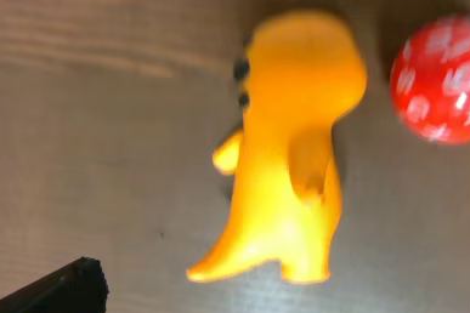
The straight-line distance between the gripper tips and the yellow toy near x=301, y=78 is 11.2 cm.
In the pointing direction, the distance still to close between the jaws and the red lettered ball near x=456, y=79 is 10.5 cm.
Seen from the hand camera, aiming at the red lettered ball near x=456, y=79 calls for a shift up.
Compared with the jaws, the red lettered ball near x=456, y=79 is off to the right.
